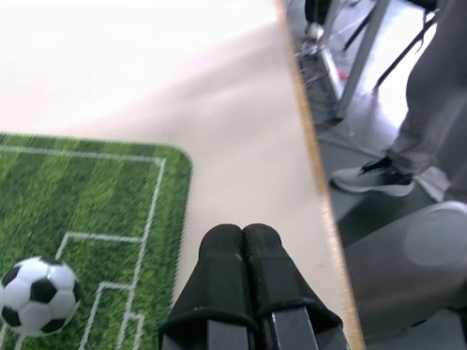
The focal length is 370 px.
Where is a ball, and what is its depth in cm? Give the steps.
Pixel: (37, 296)
Opposite edges: (37, 256), (37, 336)
Size in the image = 336 - 256 = 80 px
Physical size ≈ 2.6 cm
Distance from the camera = focal length · physical size / size in the image = 370 · 2.6 / 80 = 12.0 cm
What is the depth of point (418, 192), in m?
1.16
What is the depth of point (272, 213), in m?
0.16
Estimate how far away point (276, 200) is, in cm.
16.3
